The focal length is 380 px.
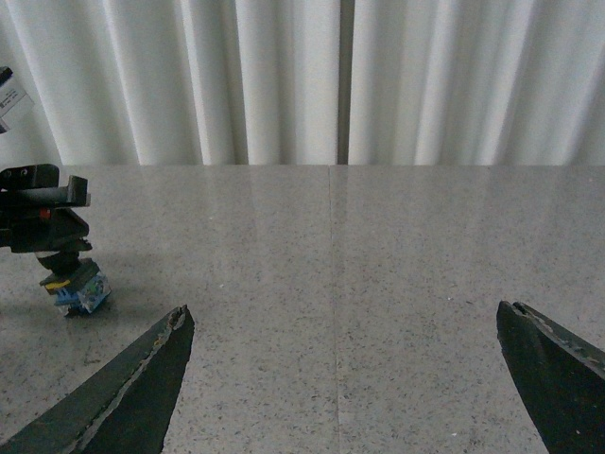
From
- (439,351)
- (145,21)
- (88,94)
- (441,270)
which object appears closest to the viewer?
(439,351)

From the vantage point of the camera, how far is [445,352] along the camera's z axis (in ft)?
0.97

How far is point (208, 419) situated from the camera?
0.25 metres

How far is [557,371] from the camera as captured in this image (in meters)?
0.08

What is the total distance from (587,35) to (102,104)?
31.09 inches

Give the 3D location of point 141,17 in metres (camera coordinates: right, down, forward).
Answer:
(-0.246, -0.327, 0.569)

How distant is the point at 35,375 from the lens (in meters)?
0.28

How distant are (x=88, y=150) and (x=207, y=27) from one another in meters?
0.31

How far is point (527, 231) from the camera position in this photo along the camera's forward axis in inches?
18.09

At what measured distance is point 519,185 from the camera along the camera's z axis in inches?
22.75

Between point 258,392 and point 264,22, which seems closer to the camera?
point 258,392

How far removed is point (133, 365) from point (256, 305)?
0.27 meters

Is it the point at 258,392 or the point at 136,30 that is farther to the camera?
the point at 136,30

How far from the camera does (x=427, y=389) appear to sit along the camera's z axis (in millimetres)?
268

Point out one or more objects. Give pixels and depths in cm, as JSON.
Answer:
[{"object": "yellow button", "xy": [77, 289], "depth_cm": 31.2}]

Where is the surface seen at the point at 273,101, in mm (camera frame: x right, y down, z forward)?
(-50, -221, 640)

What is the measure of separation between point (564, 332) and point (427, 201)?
46.7 cm

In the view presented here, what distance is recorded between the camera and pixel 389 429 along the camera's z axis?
0.24 m
